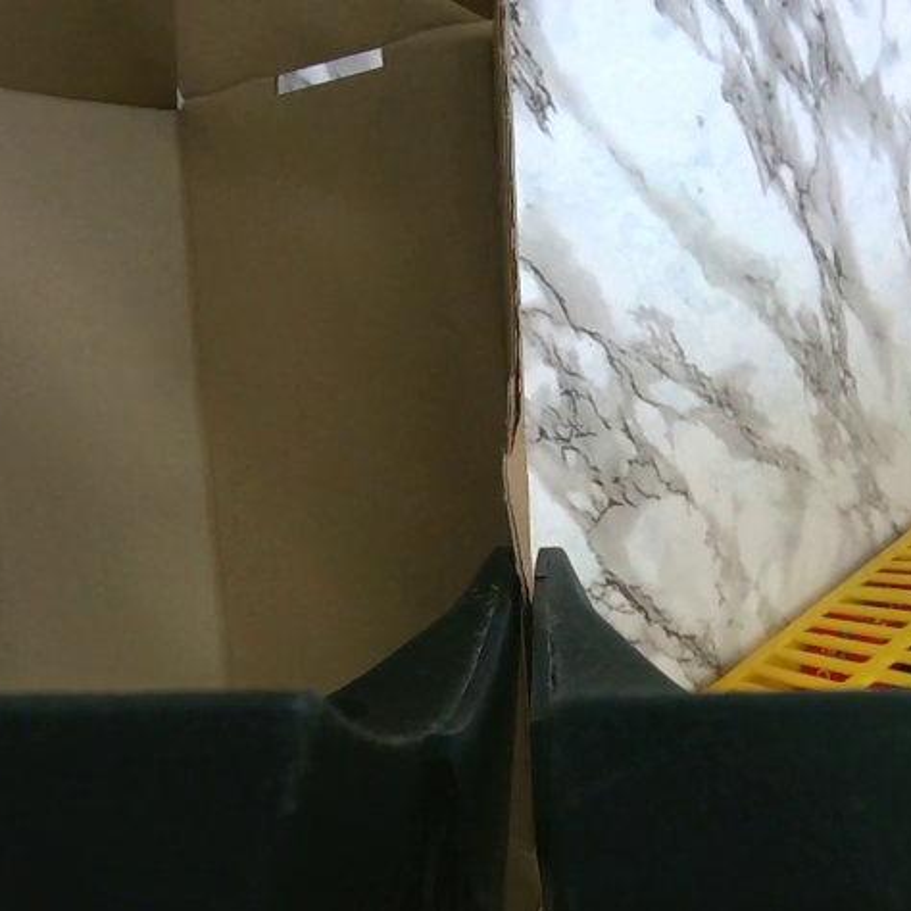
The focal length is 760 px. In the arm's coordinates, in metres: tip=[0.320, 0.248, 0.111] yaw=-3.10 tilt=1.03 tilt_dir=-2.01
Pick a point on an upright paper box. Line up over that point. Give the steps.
Upright paper box: at (227, 346)
Where the gripper would land: (451, 551)
Error right in the image ≈ -0.037 m
Error up in the image ≈ 0.050 m
Image right, in the arm's axes = (cos(yaw), sin(yaw)) = (cos(-3.10), sin(-3.10)) = (-0.999, -0.042)
Image up, in the arm's axes = (-sin(yaw), cos(yaw)) = (0.042, -0.999)
Move = error right × image right + error up × image up = -0.037 × (-0.999, -0.042) + 0.050 × (0.042, -0.999) = (0.039, -0.048) m
Target = tip + move = (0.320, 0.248) + (0.039, -0.048) = (0.359, 0.200) m
Distance to move = √(0.039² + (-0.048)²) = 0.062 m
Lined up before the move (within 0.02 m)? 0.062 ≥ 0.02, so no
